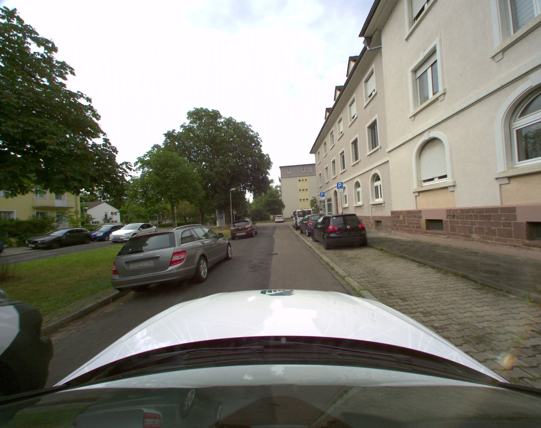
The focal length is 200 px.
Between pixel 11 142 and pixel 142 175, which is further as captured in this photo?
pixel 142 175

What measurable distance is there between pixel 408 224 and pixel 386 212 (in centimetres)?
240

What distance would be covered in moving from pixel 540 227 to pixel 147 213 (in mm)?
55051

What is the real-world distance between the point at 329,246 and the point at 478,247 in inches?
175

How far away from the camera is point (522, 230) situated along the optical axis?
15.3 ft

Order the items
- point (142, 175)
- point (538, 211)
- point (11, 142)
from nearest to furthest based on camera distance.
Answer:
point (538, 211), point (11, 142), point (142, 175)

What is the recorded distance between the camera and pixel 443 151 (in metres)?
6.87

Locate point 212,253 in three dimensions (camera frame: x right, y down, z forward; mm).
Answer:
(-1802, 1174, 5893)

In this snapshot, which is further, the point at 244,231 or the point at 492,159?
the point at 244,231

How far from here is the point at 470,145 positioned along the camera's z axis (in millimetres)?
5799

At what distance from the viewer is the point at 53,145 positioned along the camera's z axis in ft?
14.6

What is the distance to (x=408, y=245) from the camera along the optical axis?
23.8 ft

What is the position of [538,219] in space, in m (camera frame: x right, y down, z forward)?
(5.69, 0.14, 4.36)

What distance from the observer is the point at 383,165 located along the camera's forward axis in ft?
36.1

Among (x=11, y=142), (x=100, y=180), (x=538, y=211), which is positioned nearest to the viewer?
(x=538, y=211)

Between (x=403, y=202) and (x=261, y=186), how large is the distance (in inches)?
717

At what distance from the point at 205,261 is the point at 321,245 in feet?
19.7

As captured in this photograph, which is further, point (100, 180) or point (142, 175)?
point (142, 175)

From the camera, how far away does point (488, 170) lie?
5.35m

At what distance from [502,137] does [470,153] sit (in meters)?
0.81

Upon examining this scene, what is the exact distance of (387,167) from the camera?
10.6 metres

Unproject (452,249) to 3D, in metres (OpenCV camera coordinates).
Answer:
(5.33, 1.08, 6.05)

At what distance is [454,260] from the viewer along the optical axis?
4.88 m
